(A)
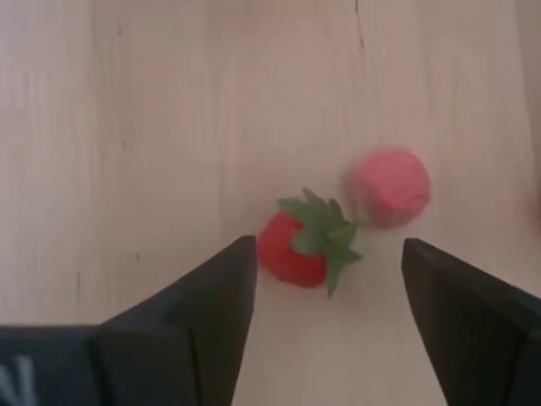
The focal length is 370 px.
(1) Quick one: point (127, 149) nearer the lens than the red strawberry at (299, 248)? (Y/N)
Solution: N.
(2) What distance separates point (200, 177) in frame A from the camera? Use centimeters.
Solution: 15.4
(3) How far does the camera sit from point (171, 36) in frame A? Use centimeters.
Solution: 15.7
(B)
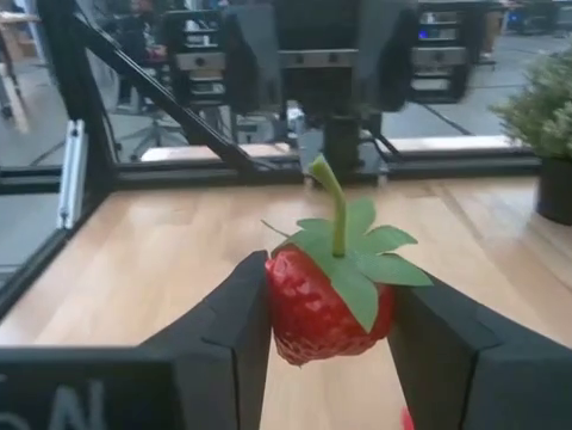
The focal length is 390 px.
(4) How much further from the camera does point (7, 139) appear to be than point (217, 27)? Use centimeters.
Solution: 290.4
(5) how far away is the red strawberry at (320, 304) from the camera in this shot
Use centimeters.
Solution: 8.5
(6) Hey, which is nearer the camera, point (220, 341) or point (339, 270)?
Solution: point (220, 341)
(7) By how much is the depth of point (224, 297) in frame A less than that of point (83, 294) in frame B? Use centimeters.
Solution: 30.5
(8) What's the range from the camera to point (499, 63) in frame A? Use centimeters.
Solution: 16.0
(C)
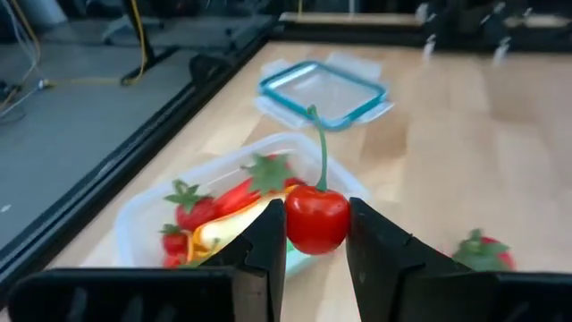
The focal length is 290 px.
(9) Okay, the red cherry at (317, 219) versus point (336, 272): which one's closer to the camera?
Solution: red cherry at (317, 219)
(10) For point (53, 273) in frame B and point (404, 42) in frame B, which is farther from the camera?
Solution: point (53, 273) in frame B
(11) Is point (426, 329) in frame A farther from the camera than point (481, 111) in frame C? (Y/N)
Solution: N.
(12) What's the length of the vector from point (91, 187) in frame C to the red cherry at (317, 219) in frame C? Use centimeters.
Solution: 30.1
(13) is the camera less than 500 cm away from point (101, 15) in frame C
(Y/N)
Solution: Y.
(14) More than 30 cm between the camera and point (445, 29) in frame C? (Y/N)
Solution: Y.
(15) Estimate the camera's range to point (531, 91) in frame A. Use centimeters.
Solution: 16.0
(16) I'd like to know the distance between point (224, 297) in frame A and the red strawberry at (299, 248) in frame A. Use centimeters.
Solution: 6.0
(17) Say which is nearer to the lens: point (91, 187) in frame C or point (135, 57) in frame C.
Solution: point (91, 187) in frame C
